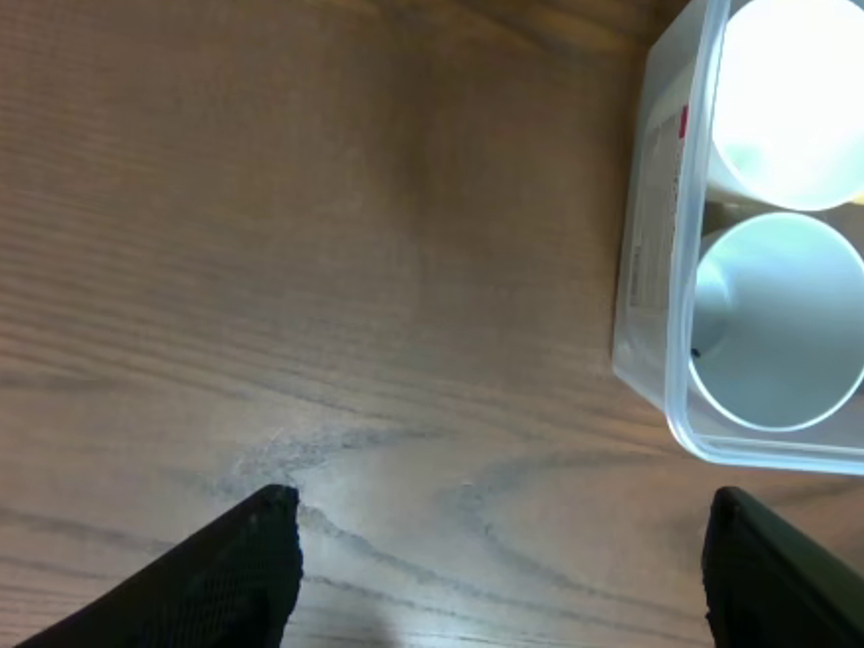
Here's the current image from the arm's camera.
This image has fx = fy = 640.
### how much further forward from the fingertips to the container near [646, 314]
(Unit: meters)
0.147

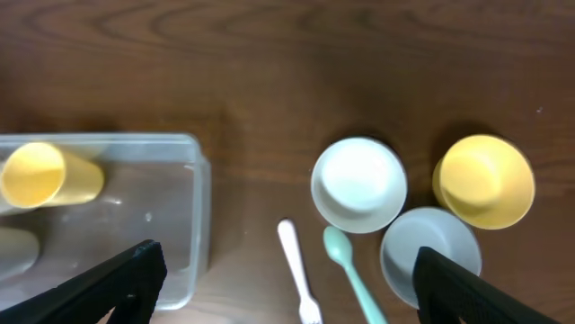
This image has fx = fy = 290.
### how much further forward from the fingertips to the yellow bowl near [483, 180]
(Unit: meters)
0.290

